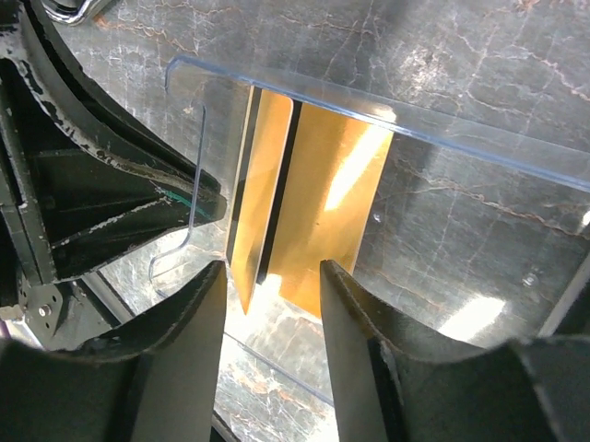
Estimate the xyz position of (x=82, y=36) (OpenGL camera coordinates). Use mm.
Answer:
(-135, 117, -244)

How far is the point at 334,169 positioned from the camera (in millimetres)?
150

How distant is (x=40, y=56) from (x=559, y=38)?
151 mm

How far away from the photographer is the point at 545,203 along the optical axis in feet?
0.461

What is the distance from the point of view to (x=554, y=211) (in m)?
0.140

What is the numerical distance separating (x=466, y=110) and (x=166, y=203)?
0.401 ft

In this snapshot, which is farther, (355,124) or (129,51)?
(129,51)

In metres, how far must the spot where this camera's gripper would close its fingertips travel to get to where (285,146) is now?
0.047

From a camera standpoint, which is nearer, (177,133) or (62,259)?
(62,259)

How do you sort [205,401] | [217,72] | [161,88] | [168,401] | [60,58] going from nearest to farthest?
[168,401], [205,401], [60,58], [217,72], [161,88]

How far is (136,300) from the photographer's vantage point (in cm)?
28.5

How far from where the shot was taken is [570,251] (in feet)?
0.460

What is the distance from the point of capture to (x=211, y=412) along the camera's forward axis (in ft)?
0.347

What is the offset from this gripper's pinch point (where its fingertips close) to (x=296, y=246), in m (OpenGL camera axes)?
(0.009, 0.007, -0.016)

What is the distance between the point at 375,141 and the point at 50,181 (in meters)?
0.114

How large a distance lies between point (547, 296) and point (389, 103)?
3.63 inches

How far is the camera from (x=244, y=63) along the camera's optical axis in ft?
0.618

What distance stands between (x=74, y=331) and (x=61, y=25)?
0.808 ft

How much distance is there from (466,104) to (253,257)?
10.3 cm

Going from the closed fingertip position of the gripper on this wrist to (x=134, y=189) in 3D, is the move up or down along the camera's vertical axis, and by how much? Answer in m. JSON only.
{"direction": "up", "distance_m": 0.030}

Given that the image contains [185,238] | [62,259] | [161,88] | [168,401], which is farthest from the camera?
[185,238]

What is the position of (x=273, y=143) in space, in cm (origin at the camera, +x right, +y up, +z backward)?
(-0.9, 3.0, -15.5)

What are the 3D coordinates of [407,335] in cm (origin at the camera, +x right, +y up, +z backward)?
(2.2, -2.2, -7.9)

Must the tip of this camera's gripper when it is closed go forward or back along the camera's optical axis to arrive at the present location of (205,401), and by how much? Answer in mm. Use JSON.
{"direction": "back", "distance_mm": 52}

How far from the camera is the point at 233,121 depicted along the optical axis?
200 mm

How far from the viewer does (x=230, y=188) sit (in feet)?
0.694

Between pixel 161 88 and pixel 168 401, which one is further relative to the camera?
pixel 161 88
